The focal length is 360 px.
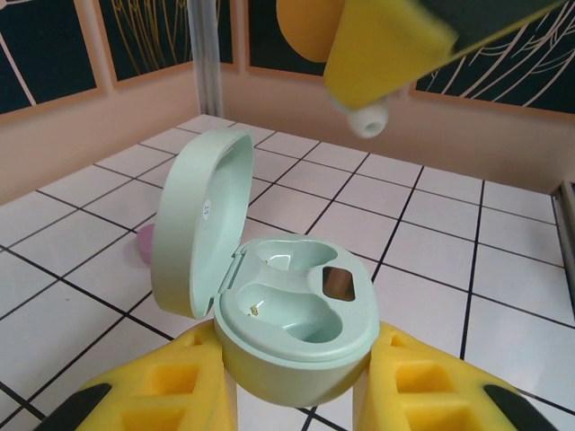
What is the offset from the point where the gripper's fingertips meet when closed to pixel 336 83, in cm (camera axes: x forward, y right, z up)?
(1.9, 1.5, 7.7)

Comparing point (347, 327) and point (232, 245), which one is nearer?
point (347, 327)

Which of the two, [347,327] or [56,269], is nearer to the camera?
[347,327]

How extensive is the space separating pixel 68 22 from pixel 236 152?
58.4cm

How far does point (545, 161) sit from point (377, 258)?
0.407 metres

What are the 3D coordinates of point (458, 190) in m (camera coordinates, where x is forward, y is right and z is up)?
(0.566, 0.276, 0.043)

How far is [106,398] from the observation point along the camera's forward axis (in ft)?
0.194

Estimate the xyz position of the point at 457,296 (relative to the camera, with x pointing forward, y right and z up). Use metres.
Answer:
(0.380, 0.185, -0.085)

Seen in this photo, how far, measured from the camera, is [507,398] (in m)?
0.059

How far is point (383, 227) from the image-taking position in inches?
18.87

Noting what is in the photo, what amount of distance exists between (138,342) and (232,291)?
28.4 cm

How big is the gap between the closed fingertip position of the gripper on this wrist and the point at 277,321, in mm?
12

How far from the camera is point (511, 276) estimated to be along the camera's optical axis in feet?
1.341

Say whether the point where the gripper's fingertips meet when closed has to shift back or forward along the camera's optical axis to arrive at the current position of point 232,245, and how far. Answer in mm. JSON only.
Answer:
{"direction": "forward", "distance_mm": 19}

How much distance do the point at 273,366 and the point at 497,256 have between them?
452 millimetres

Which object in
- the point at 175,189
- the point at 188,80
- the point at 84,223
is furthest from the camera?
the point at 188,80

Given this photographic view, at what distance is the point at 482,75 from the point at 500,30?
603 millimetres

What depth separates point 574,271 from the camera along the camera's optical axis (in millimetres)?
415

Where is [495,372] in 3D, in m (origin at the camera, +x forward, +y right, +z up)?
(0.308, 0.184, -0.136)

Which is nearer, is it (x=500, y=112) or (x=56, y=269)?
(x=56, y=269)

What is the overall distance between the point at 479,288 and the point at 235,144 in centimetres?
38.5

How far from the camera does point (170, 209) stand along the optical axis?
64 millimetres

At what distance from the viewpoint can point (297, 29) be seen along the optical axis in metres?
0.685

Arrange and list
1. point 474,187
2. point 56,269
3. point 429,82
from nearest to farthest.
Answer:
1. point 56,269
2. point 474,187
3. point 429,82

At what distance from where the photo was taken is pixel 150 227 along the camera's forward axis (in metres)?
0.425

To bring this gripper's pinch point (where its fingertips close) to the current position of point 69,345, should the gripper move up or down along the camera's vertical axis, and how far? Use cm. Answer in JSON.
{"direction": "down", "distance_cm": 8.1}

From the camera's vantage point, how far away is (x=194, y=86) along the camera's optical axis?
80.1cm
